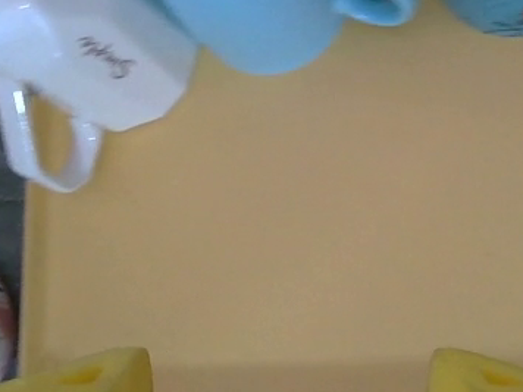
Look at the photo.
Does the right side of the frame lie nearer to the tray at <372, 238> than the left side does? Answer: Yes
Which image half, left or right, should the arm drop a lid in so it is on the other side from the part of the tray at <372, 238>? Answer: Left
